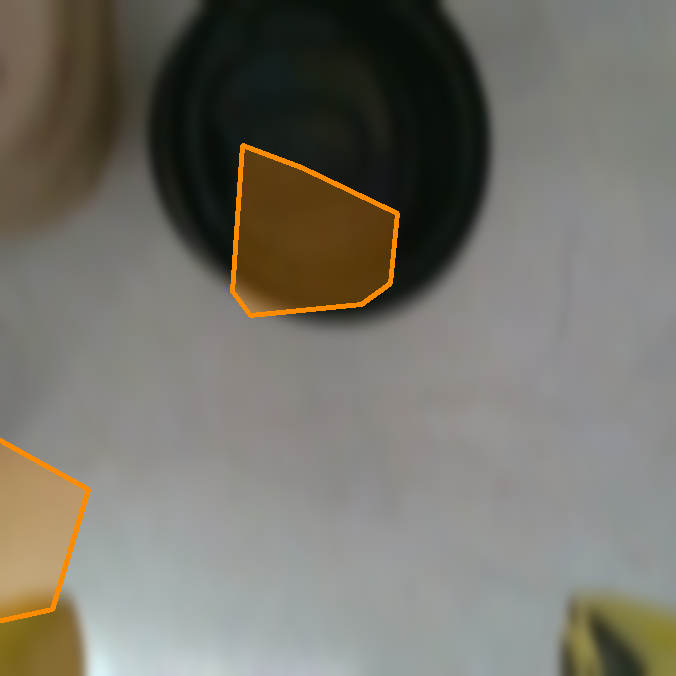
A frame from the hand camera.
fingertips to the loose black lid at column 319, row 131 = 146 millimeters
